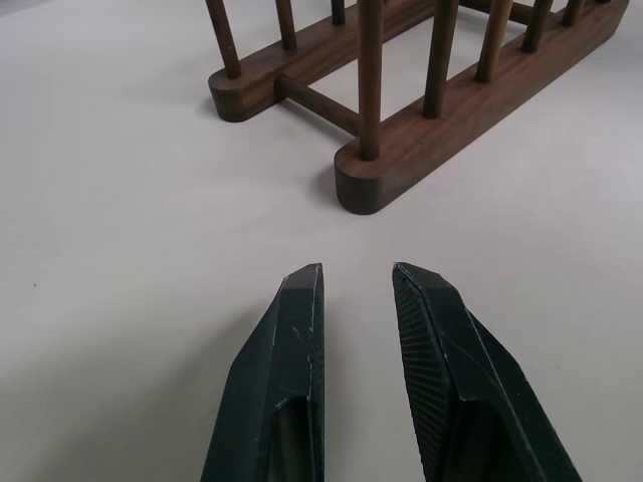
From the camera's viewpoint, is pixel x=155, y=379 closer in than pixel x=537, y=204? (yes/no)
yes
What's the depth to pixel x=289, y=257?
approx. 14.7 cm
Estimate the distance that separates pixel x=577, y=230 and pixel x=525, y=50.
approx. 10.3 cm
how far away is pixel x=577, y=230 from the camera in this shot
approx. 14.2 cm
For pixel x=307, y=44 and pixel x=525, y=50, which is farther from the camera?
pixel x=307, y=44
